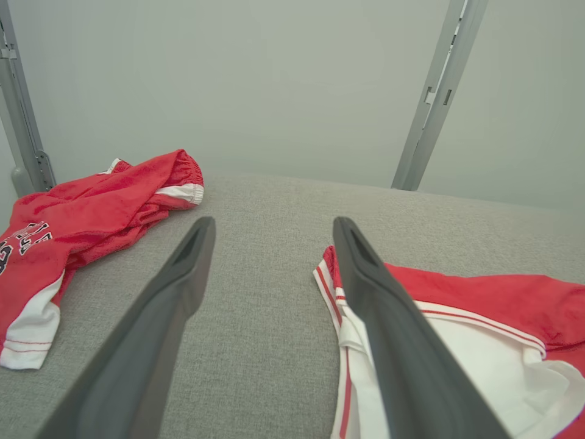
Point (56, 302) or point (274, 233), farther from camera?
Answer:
Point (274, 233)
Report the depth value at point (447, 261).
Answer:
~33.5 centimeters
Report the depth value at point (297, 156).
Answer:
~77.5 centimeters
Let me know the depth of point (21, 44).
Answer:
~60.1 centimeters
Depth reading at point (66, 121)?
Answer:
~70.1 centimeters
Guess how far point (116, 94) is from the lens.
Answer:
~67.6 centimeters
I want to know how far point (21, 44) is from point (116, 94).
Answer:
~24.6 centimeters
